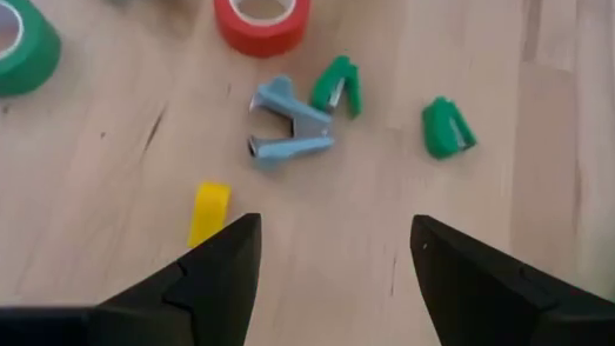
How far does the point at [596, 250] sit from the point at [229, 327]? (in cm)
Looks like 27.8 cm.
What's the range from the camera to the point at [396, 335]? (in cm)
Its depth is about 22.6 cm.
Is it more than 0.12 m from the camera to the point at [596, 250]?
yep
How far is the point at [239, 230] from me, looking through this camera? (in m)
It's 0.093 m away.
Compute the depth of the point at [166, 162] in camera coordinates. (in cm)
It's about 23.1 cm away.
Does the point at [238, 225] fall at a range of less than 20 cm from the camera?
yep
